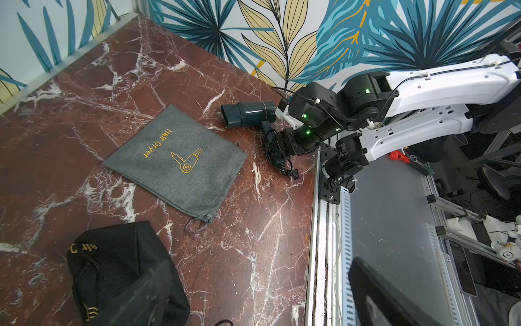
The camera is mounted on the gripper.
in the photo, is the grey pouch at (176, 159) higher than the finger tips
Yes.
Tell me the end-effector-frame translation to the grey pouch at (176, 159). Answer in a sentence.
It's 0.201 m to the left, 0.104 m down and 0.334 m forward.
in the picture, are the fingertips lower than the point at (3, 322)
No.
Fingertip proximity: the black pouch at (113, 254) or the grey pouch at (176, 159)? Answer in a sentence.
Between the black pouch at (113, 254) and the grey pouch at (176, 159), the closer to the fingers is the black pouch.
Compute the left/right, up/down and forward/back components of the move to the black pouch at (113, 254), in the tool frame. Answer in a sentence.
Move 0.202 m to the left, 0.131 m down and 0.108 m forward.
